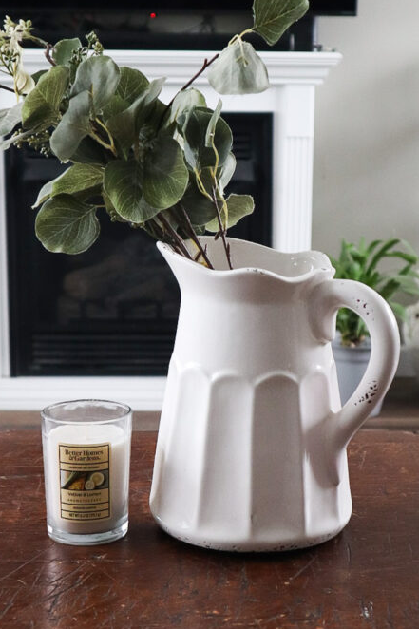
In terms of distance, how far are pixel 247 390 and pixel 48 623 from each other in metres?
0.23

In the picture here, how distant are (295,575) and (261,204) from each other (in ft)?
6.82

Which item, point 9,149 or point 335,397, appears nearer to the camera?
point 335,397

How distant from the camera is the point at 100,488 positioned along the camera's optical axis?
2.47 feet

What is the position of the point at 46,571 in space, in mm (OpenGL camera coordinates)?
(-124, -195, -710)

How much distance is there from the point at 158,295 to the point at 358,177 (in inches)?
31.4

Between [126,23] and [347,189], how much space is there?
89 centimetres

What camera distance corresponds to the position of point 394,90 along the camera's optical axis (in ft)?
9.82

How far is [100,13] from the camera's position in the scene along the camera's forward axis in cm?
279

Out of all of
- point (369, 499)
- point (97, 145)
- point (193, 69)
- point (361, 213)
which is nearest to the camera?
point (97, 145)

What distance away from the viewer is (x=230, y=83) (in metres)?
0.69

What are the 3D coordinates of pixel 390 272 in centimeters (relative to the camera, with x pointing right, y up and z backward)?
(61, 14, -312)

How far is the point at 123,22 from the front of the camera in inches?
111

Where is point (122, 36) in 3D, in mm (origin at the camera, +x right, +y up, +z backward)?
(-254, 808, -2667)

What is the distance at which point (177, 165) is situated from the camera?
0.70 m

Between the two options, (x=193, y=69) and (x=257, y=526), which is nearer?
(x=257, y=526)

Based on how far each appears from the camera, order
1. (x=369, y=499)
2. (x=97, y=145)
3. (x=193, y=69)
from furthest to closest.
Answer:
(x=193, y=69), (x=369, y=499), (x=97, y=145)

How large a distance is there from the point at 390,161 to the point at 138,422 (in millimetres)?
1233

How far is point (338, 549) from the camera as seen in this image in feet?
2.48

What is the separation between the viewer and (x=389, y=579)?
0.70m

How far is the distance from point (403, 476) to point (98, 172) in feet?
1.47

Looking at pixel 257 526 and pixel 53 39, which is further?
pixel 53 39

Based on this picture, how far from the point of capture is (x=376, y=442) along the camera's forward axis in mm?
1061
